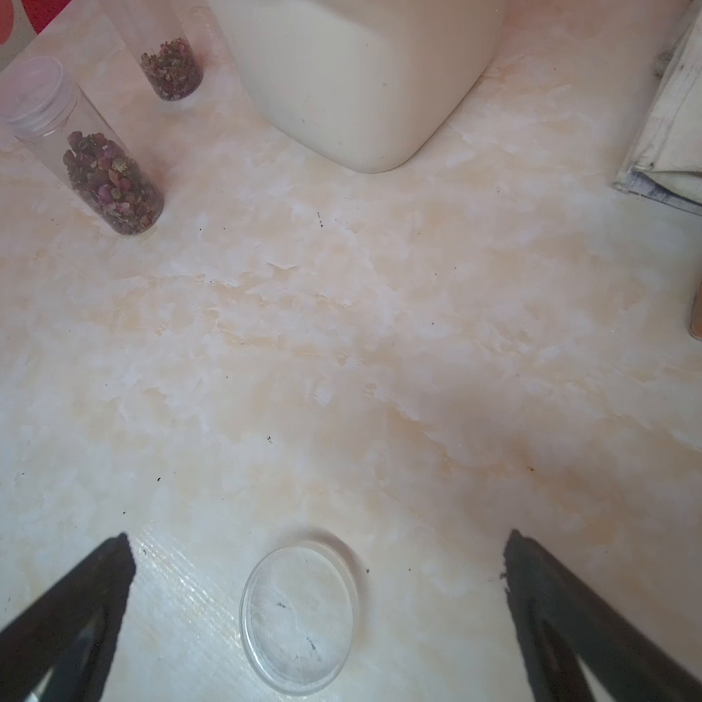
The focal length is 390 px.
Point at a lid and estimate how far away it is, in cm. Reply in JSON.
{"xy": [300, 618], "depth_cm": 22.3}
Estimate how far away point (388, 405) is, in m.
0.26
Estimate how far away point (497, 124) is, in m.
0.32
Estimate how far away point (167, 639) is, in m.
0.23
